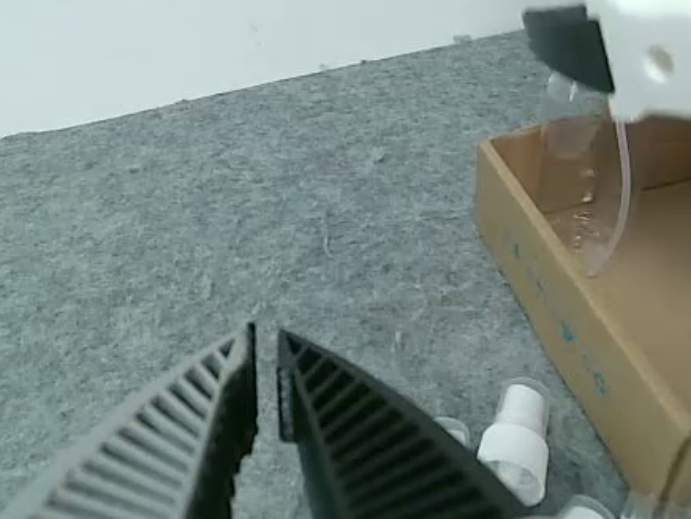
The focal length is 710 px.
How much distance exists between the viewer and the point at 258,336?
28.5 centimetres

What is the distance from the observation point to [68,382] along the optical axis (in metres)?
0.28

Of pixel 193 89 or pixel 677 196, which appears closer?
pixel 677 196

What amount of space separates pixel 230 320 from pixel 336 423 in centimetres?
19.0

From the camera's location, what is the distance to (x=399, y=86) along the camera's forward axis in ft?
1.35

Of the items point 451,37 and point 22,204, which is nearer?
point 22,204

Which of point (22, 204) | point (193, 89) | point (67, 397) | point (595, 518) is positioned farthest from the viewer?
point (193, 89)

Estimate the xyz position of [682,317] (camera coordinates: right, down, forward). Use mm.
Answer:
(127, 22, 274)

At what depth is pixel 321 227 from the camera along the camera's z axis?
0.33 m

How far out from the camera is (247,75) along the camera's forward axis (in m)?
0.44

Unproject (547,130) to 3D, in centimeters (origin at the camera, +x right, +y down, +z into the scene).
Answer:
(8.0, -5.1, 28.2)

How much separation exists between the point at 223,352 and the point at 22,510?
44 mm

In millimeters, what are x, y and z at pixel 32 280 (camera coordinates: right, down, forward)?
(-142, 10, 322)

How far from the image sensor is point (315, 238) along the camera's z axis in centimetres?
32.2

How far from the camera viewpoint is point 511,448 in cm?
22.4

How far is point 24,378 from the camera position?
283 mm

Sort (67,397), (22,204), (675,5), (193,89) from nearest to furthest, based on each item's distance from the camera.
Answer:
(675,5)
(67,397)
(22,204)
(193,89)

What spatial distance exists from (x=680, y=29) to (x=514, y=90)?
24.1cm

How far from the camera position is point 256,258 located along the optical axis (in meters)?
0.32

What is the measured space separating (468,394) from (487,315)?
0.121 feet

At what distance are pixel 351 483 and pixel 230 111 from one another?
34.4 centimetres

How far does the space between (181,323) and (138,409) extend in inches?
7.54
